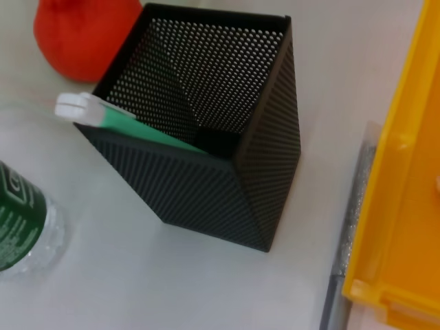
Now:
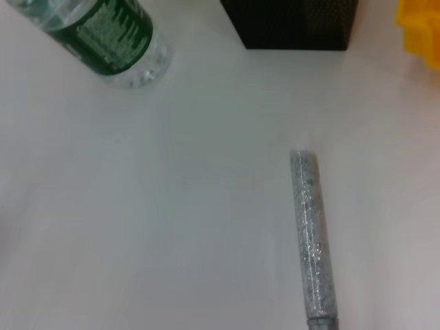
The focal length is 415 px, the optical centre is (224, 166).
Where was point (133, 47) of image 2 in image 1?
[18, 245]
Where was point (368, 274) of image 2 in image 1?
out of view
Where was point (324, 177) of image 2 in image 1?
out of view
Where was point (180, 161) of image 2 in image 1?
out of view
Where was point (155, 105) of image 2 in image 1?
[45, 302]
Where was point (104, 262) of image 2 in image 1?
out of view
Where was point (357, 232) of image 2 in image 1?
out of view
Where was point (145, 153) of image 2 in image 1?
out of view
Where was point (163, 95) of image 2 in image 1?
[56, 289]
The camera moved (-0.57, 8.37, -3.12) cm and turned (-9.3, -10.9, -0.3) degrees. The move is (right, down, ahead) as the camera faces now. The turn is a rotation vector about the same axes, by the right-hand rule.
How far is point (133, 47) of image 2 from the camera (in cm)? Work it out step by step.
In image 1: (18, 245)
Lens distortion: small
Without the rotation = (18, 245) rotated by (9.3, 10.9, 0.3) degrees = (111, 173)
Shift in y = 173 - 47 = 126 px
Pixels from centre = 173 - 166 = 7 px
Depth = (focal length × move down - pixels from centre × move ahead) / shift = (415 × 8.37 - 7 × (-3.12)) / 126 = (3473.55 - (-21.84)) / 126 = 3495.39 / 126 = 27.7 cm
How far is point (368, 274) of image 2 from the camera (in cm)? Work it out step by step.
In image 1: out of view, so can't triangulate
Depth ≈ 21.9 cm
